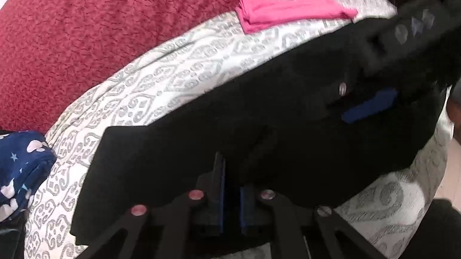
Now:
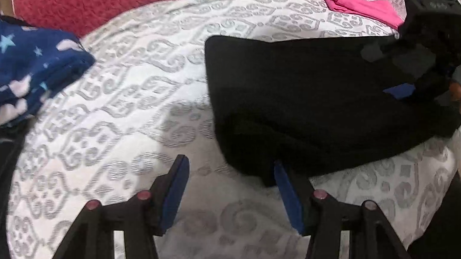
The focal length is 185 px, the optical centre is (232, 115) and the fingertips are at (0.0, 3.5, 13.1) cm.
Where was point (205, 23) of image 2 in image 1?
[117, 108]
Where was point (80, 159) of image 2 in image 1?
[55, 242]
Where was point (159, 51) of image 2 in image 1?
[90, 144]
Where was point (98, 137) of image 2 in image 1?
[60, 226]
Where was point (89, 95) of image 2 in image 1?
[54, 191]
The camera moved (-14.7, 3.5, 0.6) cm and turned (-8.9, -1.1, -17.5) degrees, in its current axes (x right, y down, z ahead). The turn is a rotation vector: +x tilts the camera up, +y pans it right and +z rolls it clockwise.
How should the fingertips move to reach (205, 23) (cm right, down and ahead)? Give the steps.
Same point in image 1: (117, 108)
Lens distortion: too large to triangulate
Depth by eye ≈ 29.3 cm
Right of the camera ≈ -4.8 cm
Down from the camera ≈ -16.0 cm
From the fingertips = (right, down, depth) − fingertips = (-4.8, -16.0, 29.3) − (0.0, 3.5, 13.1) = (-4.8, -19.5, 16.2) cm
Between the fingers? no
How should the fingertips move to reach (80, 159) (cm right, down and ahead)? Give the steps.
Same point in image 1: (55, 242)
Lens distortion: too large to triangulate
Depth by eye ≈ 15.0 cm
Right of the camera ≈ -17.1 cm
Down from the camera ≈ 5.0 cm
From the fingertips = (right, down, depth) − fingertips = (-17.1, 5.0, 15.0) − (0.0, 3.5, 13.1) = (-17.1, 1.5, 1.9) cm
Between the fingers? no
